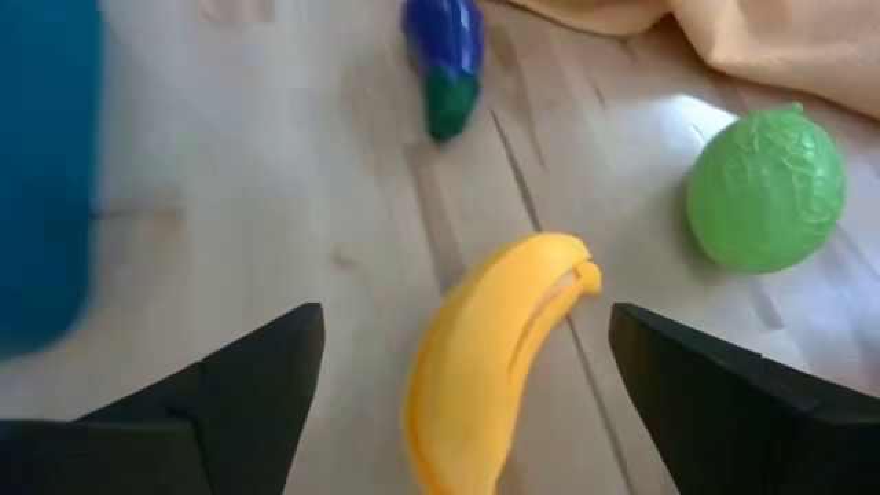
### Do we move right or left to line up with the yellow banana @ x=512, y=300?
Going by the photo, right.

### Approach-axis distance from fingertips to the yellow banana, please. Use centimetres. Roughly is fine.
Approx. 2cm.

